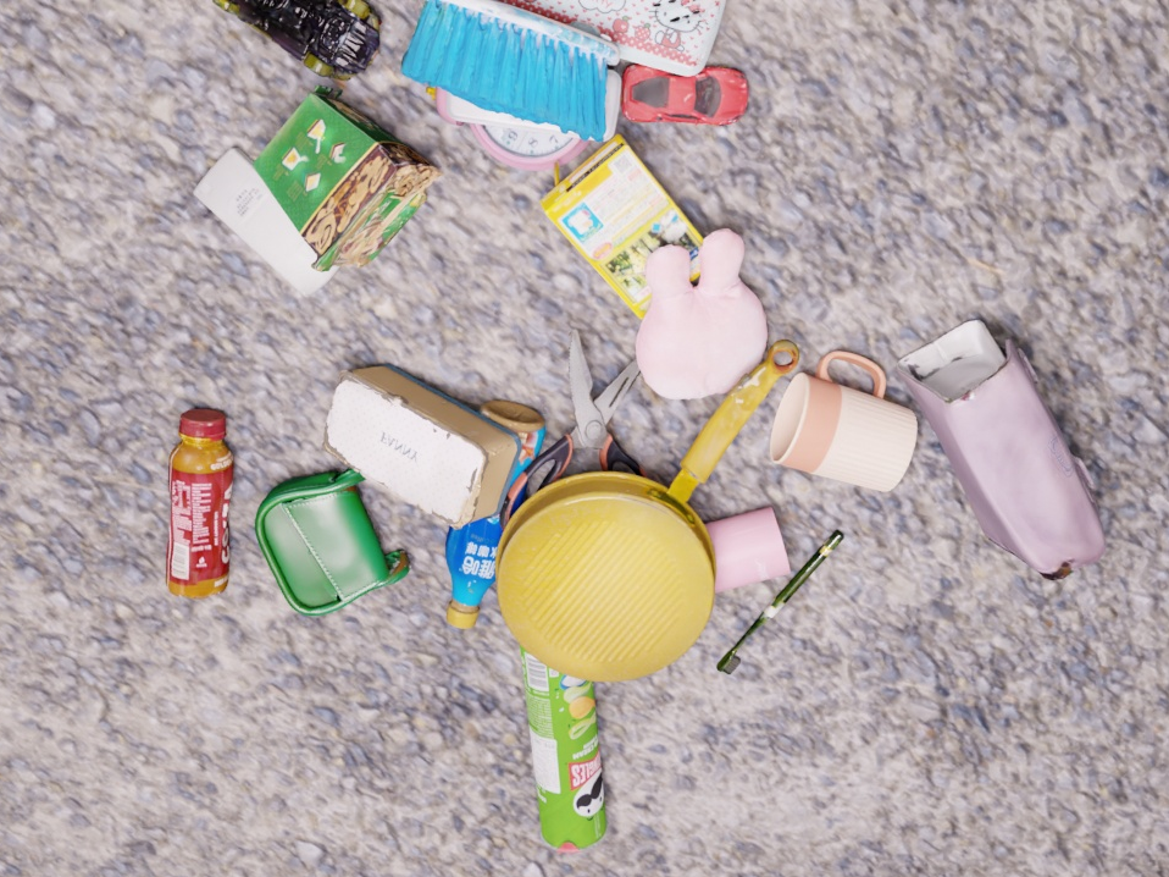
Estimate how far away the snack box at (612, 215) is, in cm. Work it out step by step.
Endpoints: (592, 153), (695, 281)
Real size: about 13.8 cm
Size in pixels = sqrt((695 - 592)^2 + (281 - 153)^2) = 164 px
Focal length: about 1120 px
Distance from the camera = focal length * real size / size in pixels = 1120 * 13.8 / 164 = 94.2 cm
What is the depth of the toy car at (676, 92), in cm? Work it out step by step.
Endpoints: (620, 94), (748, 96)
Real size: about 10.6 cm
Size in pixels = sqrt((748 - 620)^2 + (96 - 94)^2) = 128 px
Distance from the camera = focal length * real size / size in pixels = 1120 * 10.6 / 128 = 92.8 cm
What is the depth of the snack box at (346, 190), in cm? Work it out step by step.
Endpoints: (276, 134), (397, 233)
Real size: about 12.9 cm
Size in pixels = sqrt((397 - 276)^2 + (233 - 134)^2) = 156 px
Distance from the camera = focal length * real size / size in pixels = 1120 * 12.9 / 156 = 92.6 cm
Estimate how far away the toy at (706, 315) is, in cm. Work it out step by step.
Endpoints: (712, 231), (711, 395)
Real size: about 14.2 cm
Size in pixels = sqrt((712 - 711)^2 + (395 - 231)^2) = 164 px
Distance from the camera = focal length * real size / size in pixels = 1120 * 14.2 / 164 = 97.0 cm
